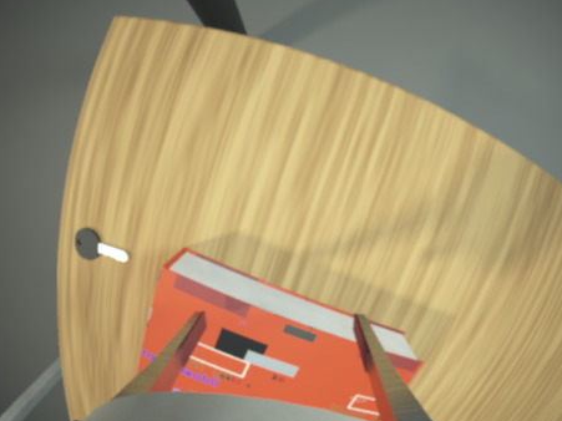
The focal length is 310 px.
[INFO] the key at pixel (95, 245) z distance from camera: 0.173 m
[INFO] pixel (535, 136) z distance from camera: 0.973 m
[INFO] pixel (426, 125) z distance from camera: 0.159 m
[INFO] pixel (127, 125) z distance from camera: 0.164 m
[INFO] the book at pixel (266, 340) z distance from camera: 0.144 m
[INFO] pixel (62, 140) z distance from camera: 1.039 m
